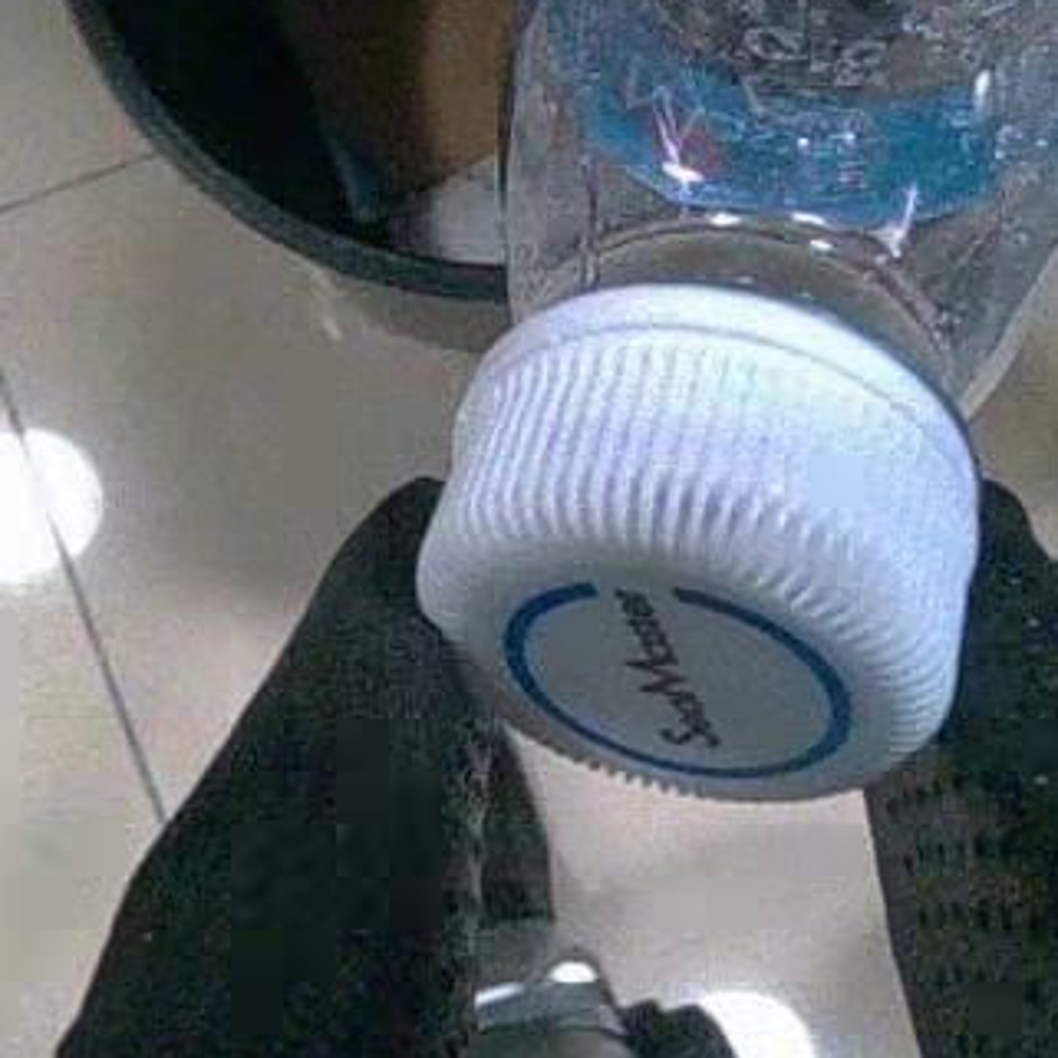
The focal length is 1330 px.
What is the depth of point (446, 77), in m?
0.577
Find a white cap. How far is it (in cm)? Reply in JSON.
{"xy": [703, 538], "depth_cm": 6.3}
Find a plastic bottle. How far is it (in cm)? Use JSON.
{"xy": [822, 84], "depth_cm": 9.5}
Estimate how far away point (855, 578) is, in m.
0.064
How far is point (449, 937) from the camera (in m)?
0.070
